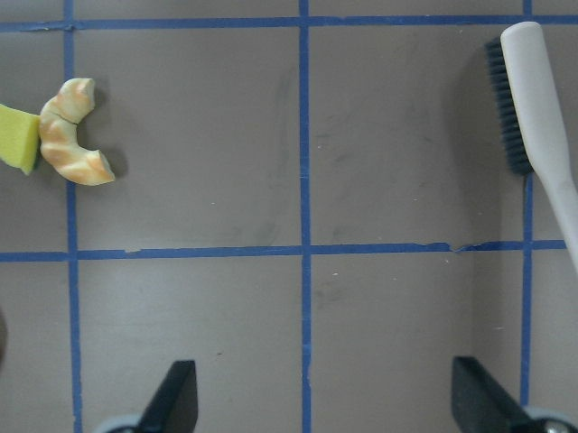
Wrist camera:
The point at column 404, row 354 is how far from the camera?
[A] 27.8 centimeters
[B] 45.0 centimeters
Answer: B
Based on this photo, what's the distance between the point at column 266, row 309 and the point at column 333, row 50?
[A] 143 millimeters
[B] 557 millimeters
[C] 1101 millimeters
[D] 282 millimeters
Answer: D
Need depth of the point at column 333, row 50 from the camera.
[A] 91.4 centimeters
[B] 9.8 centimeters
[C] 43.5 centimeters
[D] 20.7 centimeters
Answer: C
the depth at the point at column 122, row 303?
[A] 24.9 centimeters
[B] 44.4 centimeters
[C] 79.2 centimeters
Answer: B
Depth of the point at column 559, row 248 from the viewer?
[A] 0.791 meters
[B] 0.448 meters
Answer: B
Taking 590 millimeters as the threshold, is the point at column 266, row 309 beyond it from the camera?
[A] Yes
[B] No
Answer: B
